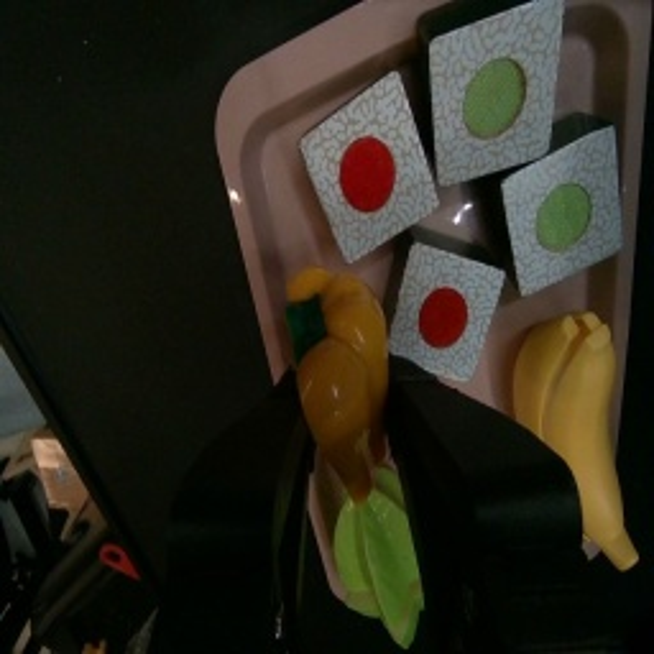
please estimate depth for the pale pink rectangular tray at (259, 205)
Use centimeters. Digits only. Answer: 16.2
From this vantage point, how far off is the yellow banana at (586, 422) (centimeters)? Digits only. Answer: 15.2
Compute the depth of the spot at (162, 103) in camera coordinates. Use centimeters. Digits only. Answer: 15.7
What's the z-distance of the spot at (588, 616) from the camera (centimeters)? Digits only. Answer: 6.3
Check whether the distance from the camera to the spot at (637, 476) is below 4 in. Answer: no
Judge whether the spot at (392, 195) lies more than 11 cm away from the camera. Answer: yes
